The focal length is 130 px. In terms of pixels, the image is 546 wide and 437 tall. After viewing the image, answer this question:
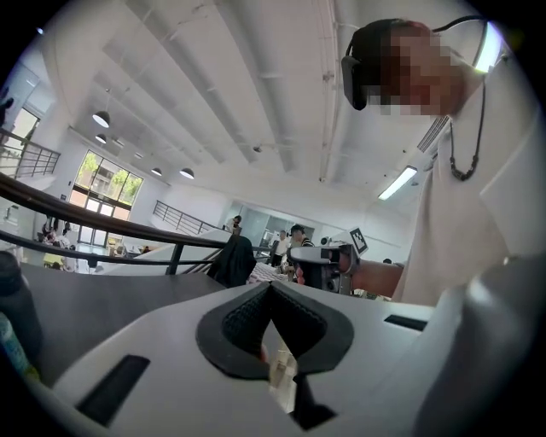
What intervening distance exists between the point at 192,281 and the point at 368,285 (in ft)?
3.157

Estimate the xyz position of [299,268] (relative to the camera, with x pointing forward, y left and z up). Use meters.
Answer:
(0.256, -0.058, -0.105)

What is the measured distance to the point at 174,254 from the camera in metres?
0.783

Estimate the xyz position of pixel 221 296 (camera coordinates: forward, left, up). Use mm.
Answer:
(76, 34, -53)

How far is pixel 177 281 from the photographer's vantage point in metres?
0.657

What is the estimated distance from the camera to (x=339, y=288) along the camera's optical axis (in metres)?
0.226

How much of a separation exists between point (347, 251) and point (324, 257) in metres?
0.064

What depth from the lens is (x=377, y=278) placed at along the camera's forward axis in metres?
0.247

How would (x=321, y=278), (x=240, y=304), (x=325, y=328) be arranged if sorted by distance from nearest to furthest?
(x=325, y=328)
(x=240, y=304)
(x=321, y=278)

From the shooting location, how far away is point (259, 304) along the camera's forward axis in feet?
0.287

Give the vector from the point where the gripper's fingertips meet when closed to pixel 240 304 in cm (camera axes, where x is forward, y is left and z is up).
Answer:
(-4.1, 2.8, 0.1)

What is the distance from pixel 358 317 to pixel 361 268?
28.0 cm

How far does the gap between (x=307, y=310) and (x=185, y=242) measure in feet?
3.293

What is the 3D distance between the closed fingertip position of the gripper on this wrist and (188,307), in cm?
7.7

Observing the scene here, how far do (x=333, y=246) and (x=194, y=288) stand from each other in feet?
2.723

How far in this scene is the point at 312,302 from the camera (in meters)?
0.070

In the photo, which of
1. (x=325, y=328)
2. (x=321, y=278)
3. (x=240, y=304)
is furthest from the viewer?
(x=321, y=278)

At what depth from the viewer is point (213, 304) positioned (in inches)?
2.58

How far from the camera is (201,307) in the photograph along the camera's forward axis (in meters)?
0.060

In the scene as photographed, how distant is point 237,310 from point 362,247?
1.015 ft

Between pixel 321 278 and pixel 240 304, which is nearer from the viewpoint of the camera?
pixel 240 304

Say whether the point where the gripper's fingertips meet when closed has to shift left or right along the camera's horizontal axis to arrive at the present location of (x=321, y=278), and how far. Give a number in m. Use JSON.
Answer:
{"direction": "right", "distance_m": 0.088}

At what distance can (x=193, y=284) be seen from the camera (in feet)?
2.334

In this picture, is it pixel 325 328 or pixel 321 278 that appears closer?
pixel 325 328

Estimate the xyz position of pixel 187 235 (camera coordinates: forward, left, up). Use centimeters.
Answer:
(85.5, 63.2, -13.2)
